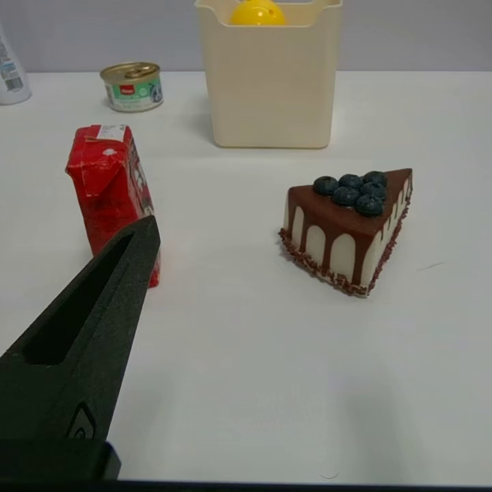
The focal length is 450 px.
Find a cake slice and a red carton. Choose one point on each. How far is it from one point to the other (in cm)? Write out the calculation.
Cake slice: pixel (350, 229), depth ≈ 24.6 cm
Red carton: pixel (109, 185), depth ≈ 22.6 cm
Offset across the image ≈ 12.8 cm
Depth offset = 24.6 − 22.6 = 2.0 cm
Straight-line distance = √(offset across the image² + depth offset²) = √(12.8² + 2.0²) = 13.0 cm
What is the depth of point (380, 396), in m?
0.217
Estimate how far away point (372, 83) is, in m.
0.573
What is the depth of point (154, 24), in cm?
58.1
